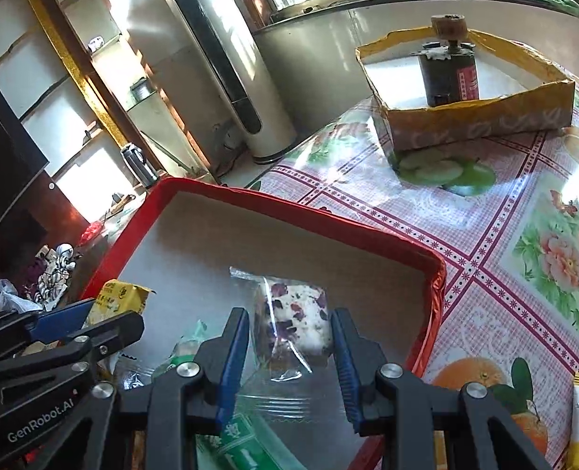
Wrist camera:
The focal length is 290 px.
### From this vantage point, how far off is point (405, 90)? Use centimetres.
Approx. 27 cm

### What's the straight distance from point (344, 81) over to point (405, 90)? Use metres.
Approx. 1.30 m

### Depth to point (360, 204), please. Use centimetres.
Approx. 18 cm

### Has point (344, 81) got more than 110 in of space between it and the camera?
Nope

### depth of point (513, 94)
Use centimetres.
Approx. 14 cm

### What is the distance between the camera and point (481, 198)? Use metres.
Approx. 0.15 m

